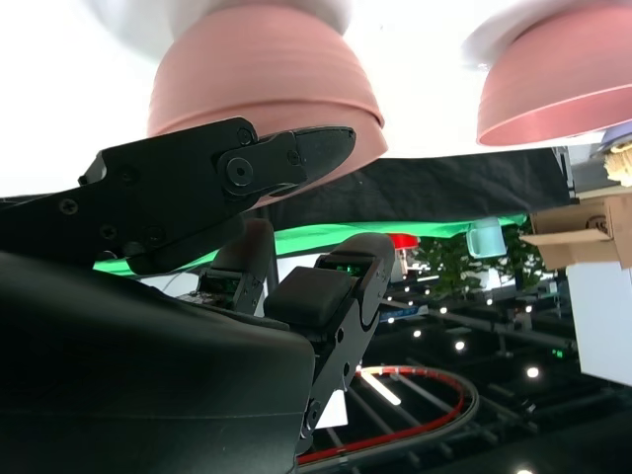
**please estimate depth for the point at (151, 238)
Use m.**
0.082 m, roughly.

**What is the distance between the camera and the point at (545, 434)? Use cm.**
It's 348.6 cm away.

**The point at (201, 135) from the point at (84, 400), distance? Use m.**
It's about 0.057 m.

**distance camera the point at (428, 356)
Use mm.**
Somewhere near 5707 mm.

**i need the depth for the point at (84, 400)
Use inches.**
That's 2.1 in.

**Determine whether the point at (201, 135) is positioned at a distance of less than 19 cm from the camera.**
yep

